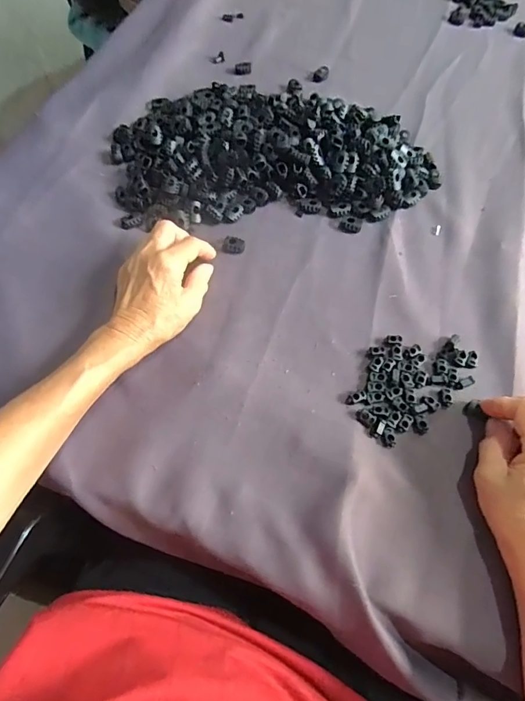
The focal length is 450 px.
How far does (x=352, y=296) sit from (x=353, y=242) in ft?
0.216

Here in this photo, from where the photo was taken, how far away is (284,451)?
35.0cm

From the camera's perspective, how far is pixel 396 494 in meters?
0.338

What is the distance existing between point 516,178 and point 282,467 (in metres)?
0.422

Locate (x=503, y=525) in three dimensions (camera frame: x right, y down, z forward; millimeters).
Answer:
(164, 119, 303)

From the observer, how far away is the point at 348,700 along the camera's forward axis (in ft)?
1.086

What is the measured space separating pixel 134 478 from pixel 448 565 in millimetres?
241

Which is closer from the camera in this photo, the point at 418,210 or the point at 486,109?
the point at 418,210

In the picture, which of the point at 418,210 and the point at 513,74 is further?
the point at 513,74

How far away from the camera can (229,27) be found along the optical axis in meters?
0.646

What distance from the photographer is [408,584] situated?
31.6 centimetres

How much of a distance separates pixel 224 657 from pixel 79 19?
115.1cm

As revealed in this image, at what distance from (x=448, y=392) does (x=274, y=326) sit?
16.0 centimetres

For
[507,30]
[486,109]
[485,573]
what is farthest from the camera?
[507,30]

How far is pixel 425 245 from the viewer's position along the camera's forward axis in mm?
458

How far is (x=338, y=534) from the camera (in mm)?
317

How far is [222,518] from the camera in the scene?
33.4 cm

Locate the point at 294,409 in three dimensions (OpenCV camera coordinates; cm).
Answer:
(2.6, 4.9, 36.7)

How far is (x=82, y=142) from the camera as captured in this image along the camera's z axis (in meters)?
0.524

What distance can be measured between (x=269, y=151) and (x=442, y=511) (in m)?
0.385

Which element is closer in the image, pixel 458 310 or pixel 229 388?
pixel 229 388

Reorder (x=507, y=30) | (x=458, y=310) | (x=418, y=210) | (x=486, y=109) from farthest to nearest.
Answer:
(x=507, y=30) → (x=486, y=109) → (x=418, y=210) → (x=458, y=310)

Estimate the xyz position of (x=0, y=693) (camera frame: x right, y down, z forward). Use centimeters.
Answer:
(-17.9, 23.4, 30.5)
